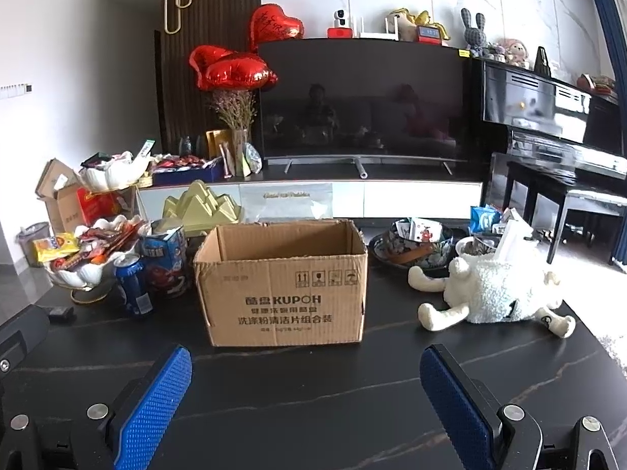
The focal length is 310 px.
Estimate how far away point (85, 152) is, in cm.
223.6
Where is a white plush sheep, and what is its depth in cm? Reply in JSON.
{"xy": [492, 291], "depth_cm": 45.1}
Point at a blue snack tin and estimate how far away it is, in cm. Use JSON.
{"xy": [165, 258], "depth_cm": 55.8}
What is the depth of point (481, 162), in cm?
152.2
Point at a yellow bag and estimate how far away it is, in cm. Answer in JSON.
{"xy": [55, 246], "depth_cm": 54.0}
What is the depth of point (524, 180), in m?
1.64
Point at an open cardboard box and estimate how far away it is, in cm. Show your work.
Position in the image: (282, 284)
Edge pixels: (197, 287), (367, 280)
Size in the image = √((367 − 197)² + (287 − 280)²) = 170 px
True size ≈ 23.2 cm
Distance = focal length × true size ÷ size in the image = 310 × 23.2 ÷ 170 = 42.3 cm
